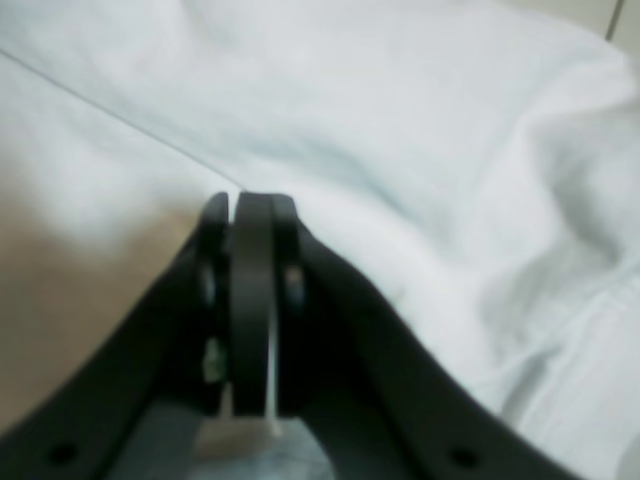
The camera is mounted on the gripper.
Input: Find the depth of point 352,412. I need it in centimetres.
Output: 7.4 cm
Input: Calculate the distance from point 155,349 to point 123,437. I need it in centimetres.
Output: 1.6 cm
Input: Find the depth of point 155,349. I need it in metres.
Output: 0.072 m
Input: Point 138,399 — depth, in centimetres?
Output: 6.2 cm
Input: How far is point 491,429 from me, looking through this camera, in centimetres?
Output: 6.3 cm
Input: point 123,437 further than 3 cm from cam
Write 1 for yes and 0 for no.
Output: 1
